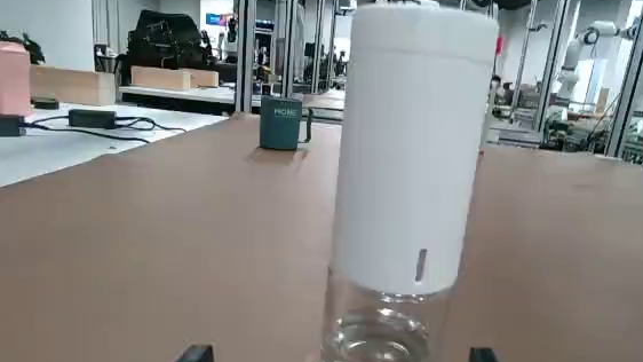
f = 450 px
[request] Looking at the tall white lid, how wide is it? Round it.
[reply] 6cm
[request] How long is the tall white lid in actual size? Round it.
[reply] 11cm
